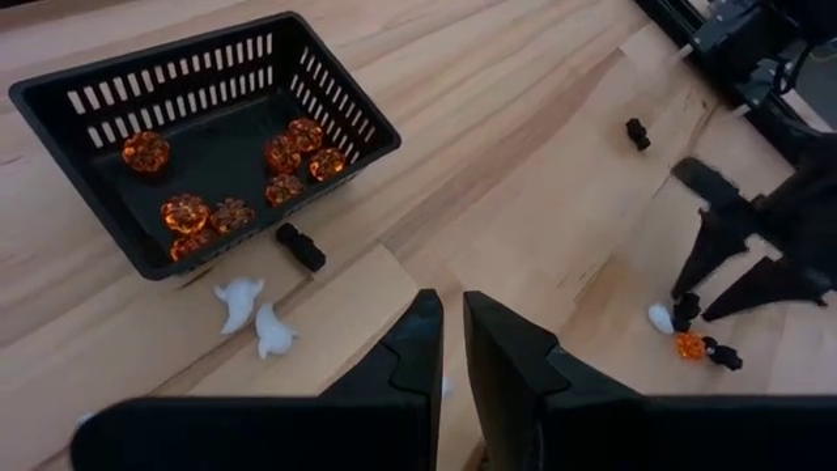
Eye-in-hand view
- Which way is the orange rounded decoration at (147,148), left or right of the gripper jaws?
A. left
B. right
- A
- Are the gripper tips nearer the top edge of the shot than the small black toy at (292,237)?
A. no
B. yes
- A
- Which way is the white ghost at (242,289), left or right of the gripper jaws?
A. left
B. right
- A
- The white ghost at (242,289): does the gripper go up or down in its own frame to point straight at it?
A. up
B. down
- B
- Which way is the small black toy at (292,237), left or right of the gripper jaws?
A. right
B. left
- B
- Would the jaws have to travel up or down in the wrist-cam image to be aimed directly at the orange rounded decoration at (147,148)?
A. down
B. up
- B
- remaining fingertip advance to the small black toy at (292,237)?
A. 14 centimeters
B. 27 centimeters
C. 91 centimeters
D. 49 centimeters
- A
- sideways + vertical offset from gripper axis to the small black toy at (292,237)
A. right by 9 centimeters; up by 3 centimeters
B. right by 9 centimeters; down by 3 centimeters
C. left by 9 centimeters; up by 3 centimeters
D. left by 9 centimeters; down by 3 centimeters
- D
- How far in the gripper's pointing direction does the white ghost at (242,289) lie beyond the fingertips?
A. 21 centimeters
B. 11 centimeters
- B
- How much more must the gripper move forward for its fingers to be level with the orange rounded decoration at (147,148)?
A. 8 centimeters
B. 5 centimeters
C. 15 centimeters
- C
